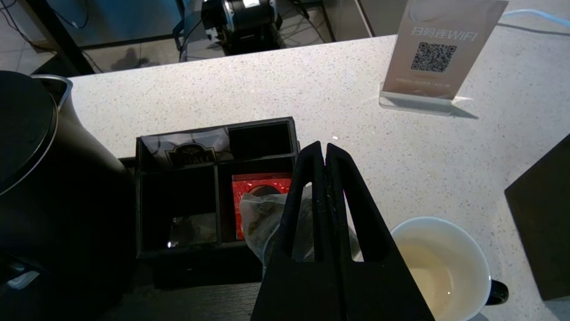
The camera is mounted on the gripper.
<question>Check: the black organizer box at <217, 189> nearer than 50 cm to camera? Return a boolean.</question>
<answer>true</answer>
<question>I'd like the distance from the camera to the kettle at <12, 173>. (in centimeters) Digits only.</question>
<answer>25</answer>
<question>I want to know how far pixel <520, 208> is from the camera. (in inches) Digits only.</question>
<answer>15</answer>
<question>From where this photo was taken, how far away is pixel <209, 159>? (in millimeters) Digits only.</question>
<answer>377</answer>
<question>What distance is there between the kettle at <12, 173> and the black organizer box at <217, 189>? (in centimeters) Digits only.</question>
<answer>16</answer>
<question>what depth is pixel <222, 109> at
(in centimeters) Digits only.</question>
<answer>50</answer>
